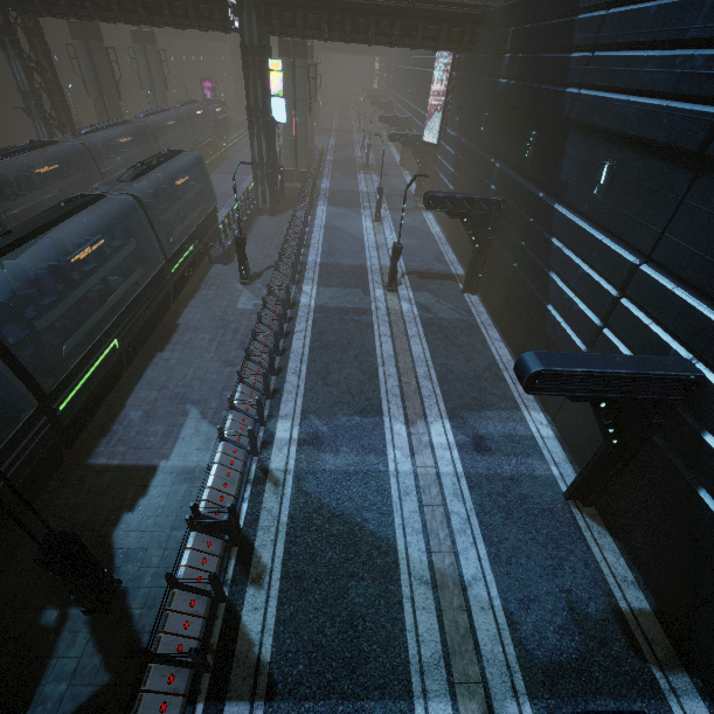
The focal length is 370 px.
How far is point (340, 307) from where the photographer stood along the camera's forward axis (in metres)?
18.1

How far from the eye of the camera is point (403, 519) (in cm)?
987

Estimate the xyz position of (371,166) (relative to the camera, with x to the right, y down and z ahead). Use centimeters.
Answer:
(160, -2178, 4300)

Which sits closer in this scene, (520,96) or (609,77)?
(609,77)

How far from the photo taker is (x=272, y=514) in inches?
382

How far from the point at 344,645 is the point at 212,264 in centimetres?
1885

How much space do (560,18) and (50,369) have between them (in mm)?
20549

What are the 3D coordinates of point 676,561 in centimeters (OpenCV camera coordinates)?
(702, 450, 823)

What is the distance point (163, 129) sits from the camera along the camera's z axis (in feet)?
101

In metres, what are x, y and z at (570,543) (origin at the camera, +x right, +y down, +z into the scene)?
(5.54, 4.85, 9.69)

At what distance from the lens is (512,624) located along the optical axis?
8.15m

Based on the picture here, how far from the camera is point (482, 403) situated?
13.6 m

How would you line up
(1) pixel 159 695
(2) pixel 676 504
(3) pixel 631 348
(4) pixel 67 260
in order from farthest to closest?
(4) pixel 67 260
(3) pixel 631 348
(2) pixel 676 504
(1) pixel 159 695

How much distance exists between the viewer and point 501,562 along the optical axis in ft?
30.1

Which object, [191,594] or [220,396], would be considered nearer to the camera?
[191,594]

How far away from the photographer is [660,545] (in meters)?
8.63

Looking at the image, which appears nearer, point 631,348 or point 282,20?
point 631,348

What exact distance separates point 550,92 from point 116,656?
20.4m

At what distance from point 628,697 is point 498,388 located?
8.86 metres

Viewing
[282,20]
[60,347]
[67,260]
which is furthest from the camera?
[282,20]

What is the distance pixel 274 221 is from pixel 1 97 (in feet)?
104

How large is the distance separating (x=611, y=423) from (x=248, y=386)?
405 inches

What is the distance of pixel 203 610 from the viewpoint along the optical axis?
7630mm
